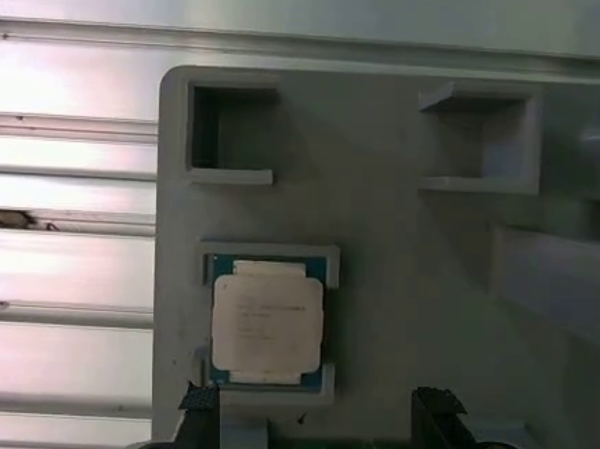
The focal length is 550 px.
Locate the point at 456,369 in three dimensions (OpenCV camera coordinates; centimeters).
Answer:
(6.7, 6.2, 23.9)

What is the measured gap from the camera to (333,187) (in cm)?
22.8

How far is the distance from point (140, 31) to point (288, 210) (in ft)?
0.32

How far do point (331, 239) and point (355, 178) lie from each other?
1.07 inches

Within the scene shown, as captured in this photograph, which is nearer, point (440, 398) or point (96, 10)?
point (440, 398)

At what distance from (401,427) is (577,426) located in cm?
7.8

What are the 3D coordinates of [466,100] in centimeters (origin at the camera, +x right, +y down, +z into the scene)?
(6.1, -4.6, 20.0)

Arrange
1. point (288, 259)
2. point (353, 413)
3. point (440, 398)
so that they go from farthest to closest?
point (353, 413), point (288, 259), point (440, 398)

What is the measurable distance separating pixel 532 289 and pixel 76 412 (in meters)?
0.20

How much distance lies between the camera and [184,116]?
0.18m

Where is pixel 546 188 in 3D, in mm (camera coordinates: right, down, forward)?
(104, -15, 233)

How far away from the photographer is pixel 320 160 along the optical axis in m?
0.23

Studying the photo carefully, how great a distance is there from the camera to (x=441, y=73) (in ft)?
0.77

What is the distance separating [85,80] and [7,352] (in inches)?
4.79

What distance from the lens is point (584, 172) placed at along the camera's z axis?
23.0 centimetres

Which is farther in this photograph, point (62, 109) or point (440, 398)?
point (62, 109)

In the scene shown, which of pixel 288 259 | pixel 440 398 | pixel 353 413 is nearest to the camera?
pixel 440 398

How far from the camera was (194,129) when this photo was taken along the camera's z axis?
190 millimetres

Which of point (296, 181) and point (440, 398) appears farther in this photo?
point (296, 181)

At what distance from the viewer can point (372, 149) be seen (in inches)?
8.93

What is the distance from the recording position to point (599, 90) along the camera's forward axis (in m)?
0.23

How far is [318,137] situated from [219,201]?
0.05m

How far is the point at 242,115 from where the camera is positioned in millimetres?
223
